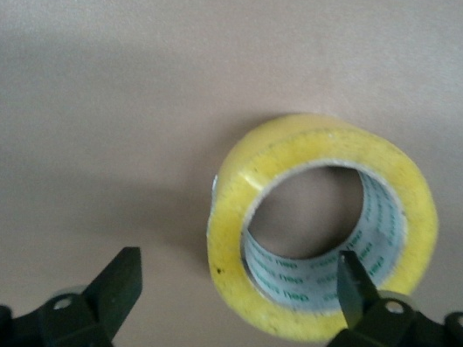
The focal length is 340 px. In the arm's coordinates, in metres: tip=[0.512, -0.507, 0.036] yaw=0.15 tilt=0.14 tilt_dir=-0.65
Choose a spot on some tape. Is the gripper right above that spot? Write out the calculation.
Tape: pixel (285, 296)
Where the gripper would land: (240, 269)
Error right in the image ≈ 0.022 m
Error up in the image ≈ -0.016 m
Image right, in the arm's axes = (cos(yaw), sin(yaw)) = (cos(0.15), sin(0.15)) = (0.989, 0.149)
Image up, in the arm's axes = (-sin(yaw), cos(yaw)) = (-0.149, 0.989)
Move = error right × image right + error up × image up = 0.022 × (0.989, 0.149) + (-0.016) × (-0.149, 0.989) = (0.024, -0.013) m
New position = tip + move = (0.512, -0.507) + (0.024, -0.013) = (0.536, -0.520) m
Length of the move = √(0.024² + (-0.013)²) = 0.027 m
Lined up (within 0.02 m)? 0.027 ≥ 0.02, so no
